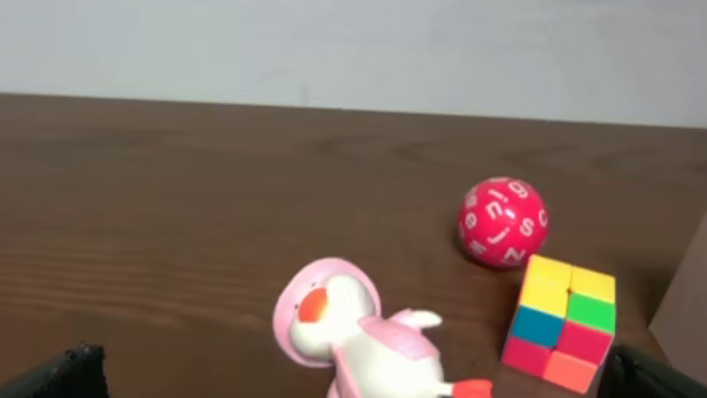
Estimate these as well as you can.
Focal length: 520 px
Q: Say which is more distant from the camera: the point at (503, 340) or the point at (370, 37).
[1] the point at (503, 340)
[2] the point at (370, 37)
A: 2
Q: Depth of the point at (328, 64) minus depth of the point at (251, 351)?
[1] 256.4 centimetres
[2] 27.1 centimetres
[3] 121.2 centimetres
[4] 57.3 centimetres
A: 2
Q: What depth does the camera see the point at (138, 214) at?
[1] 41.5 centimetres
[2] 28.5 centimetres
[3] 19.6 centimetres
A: 1
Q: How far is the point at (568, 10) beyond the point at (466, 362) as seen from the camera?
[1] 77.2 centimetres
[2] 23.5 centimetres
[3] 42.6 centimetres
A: 2
